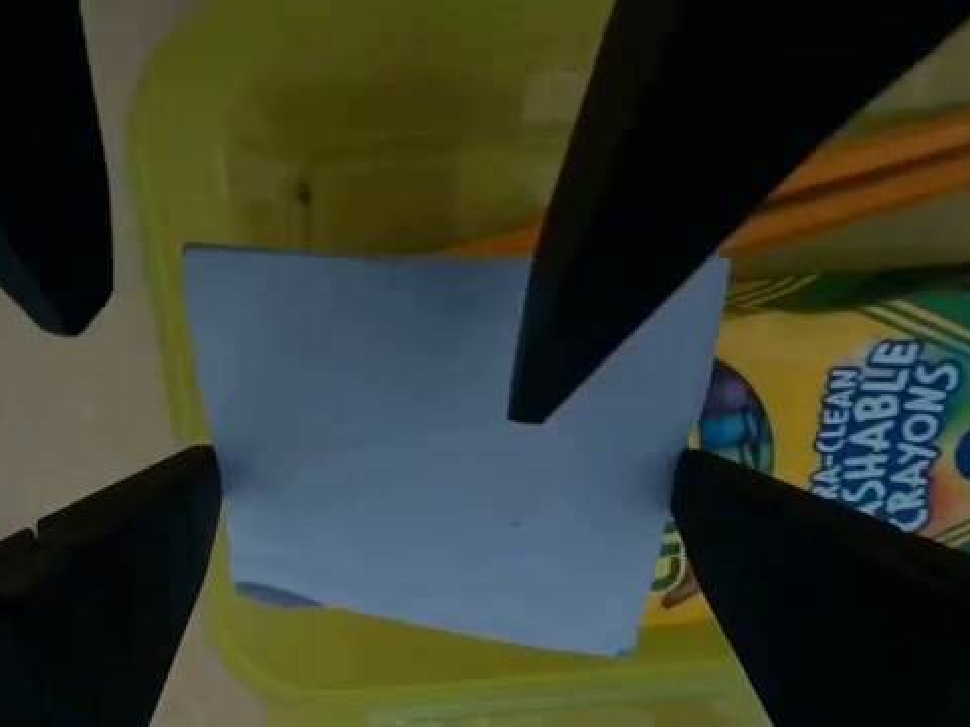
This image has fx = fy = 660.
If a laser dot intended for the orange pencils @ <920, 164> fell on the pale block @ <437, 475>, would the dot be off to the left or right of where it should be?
Left

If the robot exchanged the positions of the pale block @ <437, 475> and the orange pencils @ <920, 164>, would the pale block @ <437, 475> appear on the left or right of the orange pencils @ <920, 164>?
Right

